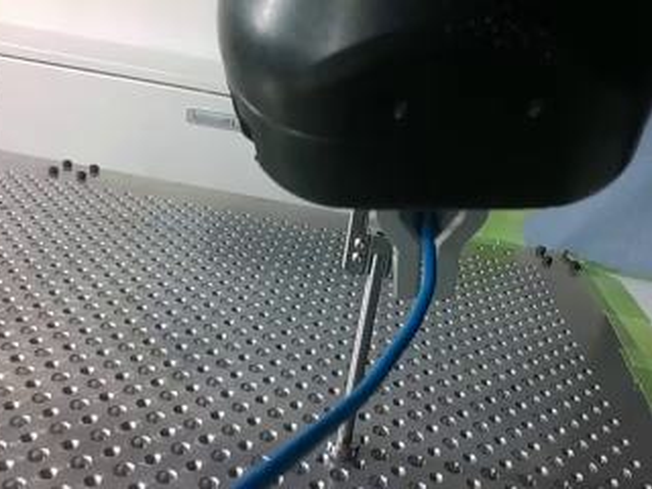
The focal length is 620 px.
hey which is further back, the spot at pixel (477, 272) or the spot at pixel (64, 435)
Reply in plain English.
The spot at pixel (477, 272).
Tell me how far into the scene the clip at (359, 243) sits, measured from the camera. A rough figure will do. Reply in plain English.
Its depth is about 0.28 m.
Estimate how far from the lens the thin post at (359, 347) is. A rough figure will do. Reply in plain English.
That's 0.30 m.
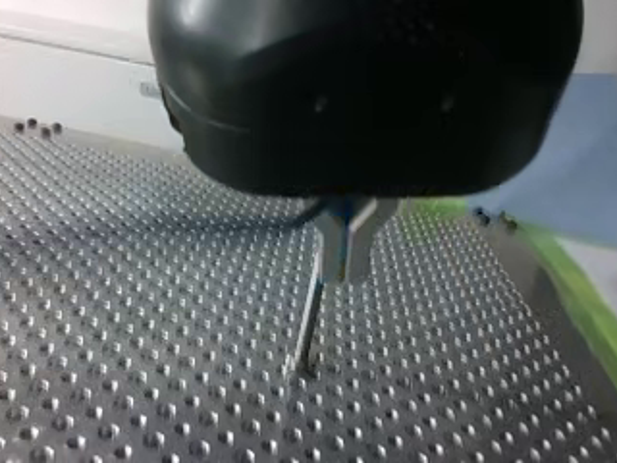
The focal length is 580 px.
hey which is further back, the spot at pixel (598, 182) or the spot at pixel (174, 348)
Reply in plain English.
The spot at pixel (598, 182).
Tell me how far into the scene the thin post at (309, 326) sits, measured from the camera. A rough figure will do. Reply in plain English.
Its depth is about 0.32 m.
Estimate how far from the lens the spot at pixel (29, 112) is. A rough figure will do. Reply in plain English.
That's 1.14 m.
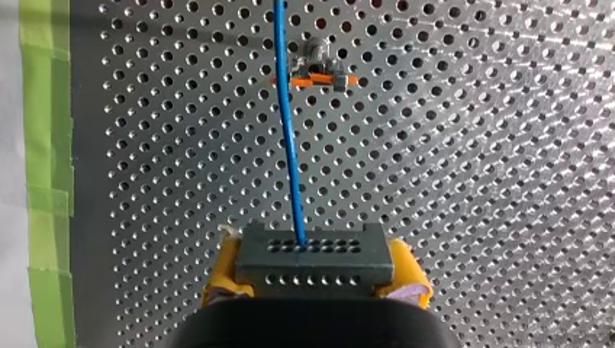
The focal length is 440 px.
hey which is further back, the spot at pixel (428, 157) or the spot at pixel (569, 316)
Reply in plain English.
The spot at pixel (569, 316).
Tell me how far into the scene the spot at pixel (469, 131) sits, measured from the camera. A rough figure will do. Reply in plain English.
Its depth is about 0.37 m.
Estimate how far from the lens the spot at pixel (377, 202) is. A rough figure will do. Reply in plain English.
That's 0.40 m.
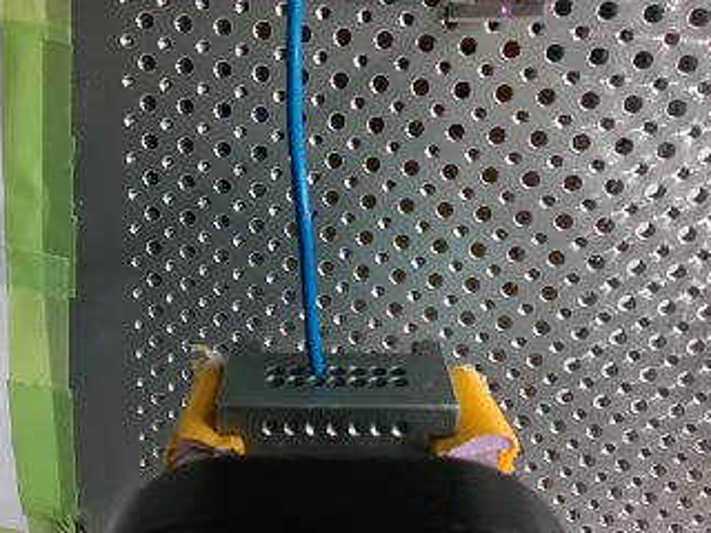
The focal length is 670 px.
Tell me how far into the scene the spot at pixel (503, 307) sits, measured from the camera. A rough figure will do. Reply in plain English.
Its depth is about 0.37 m.
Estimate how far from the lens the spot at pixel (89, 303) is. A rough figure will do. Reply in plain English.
That's 0.40 m.
